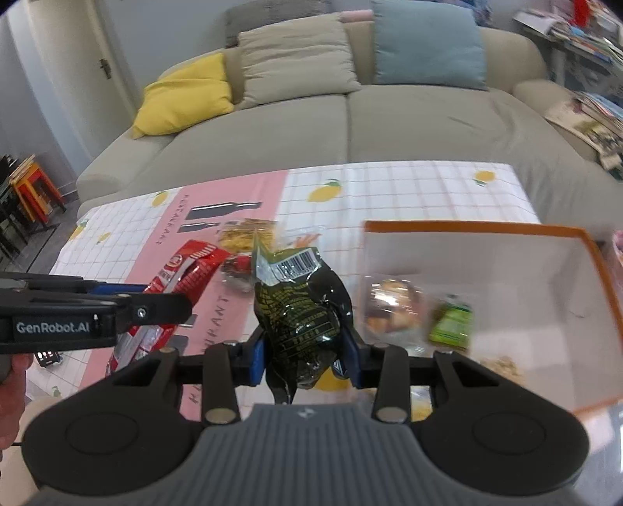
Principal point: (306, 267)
Give the position of the red pack in the camera frame (x right, y down, z forward), in inches.
(-2.7, 0.2, 6.3)
Find the dark green-black snack packet in the camera frame (x right, y down, z forward) and report its coordinates in inches.
(-0.1, 0.7, 4.9)
